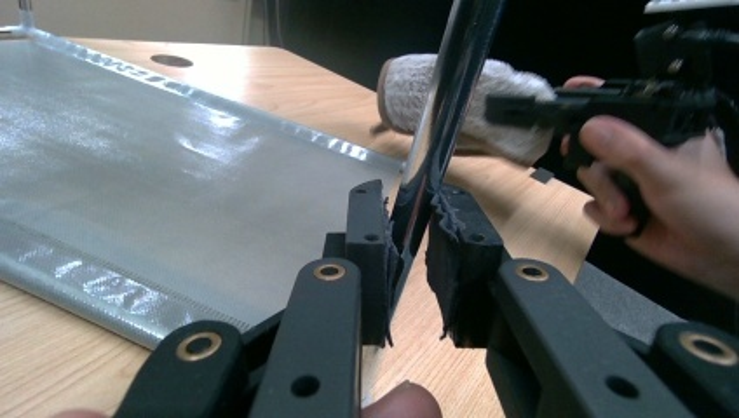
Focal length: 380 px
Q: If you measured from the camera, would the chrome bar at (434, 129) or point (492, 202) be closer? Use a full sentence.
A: Of point (492, 202) and the chrome bar at (434, 129), the one nearer the lens is the chrome bar at (434, 129).
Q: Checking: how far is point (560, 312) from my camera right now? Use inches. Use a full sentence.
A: Seen from the camera, point (560, 312) lies at a depth of 2.5 in.
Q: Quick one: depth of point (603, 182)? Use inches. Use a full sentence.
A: The camera sees point (603, 182) at a depth of 10.4 in.
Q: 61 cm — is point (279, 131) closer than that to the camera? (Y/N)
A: Y
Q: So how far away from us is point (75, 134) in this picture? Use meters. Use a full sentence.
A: The camera is separated from point (75, 134) by 0.285 m.
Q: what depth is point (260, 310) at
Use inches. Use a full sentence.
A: Point (260, 310) is at a depth of 7.7 in.
